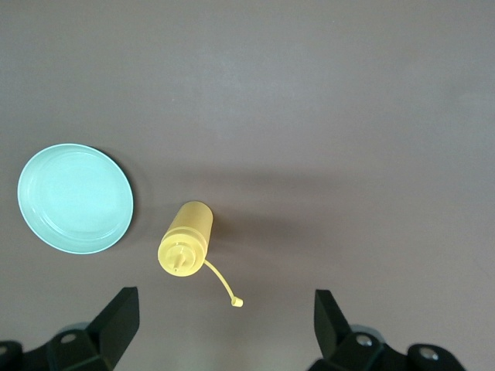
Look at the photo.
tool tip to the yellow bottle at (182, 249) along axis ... 21.1 cm
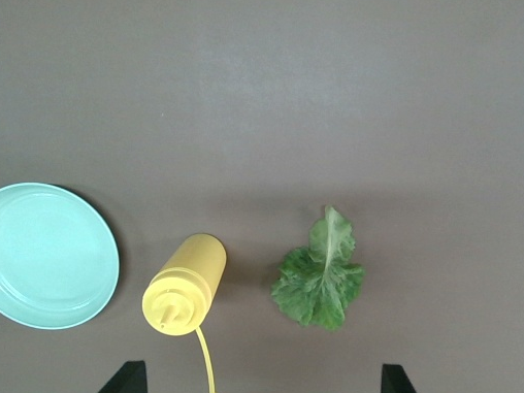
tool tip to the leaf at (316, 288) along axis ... 36.8 cm
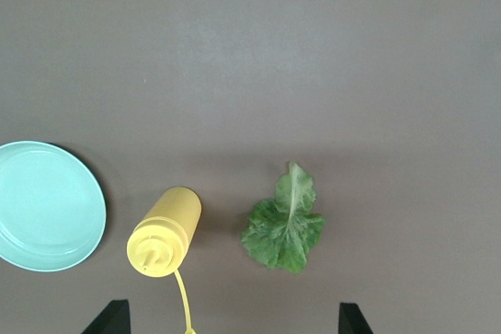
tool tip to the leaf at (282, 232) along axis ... 36.9 cm
